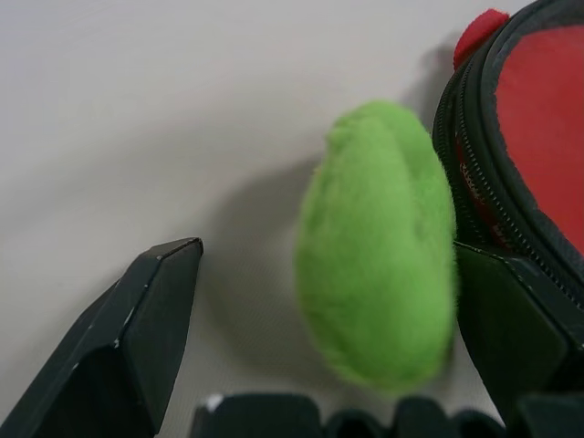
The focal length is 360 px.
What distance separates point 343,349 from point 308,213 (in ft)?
0.09

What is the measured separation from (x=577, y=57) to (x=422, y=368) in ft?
0.44

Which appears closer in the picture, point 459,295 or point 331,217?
point 331,217

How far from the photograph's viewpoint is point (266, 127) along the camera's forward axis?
12.3 centimetres

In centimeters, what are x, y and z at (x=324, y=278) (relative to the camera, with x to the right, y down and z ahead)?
(0.6, 1.0, 6.6)

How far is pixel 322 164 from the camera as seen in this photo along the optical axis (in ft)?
0.24

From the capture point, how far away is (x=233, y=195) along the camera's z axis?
11.1cm

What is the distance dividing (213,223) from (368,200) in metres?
0.06

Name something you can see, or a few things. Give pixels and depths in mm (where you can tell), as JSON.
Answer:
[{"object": "green ring", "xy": [380, 246]}, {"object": "zip", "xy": [474, 164], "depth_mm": 94}]

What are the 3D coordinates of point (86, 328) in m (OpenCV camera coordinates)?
(-0.035, 0.018, 0.060)

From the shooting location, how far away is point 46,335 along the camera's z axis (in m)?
0.09

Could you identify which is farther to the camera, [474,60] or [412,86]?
[412,86]

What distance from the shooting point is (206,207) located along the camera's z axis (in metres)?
0.11

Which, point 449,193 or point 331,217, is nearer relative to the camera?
point 331,217

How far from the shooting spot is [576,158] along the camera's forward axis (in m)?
0.11

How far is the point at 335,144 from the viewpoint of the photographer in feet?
0.23

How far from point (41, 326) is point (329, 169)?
81 mm

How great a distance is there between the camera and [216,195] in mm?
111
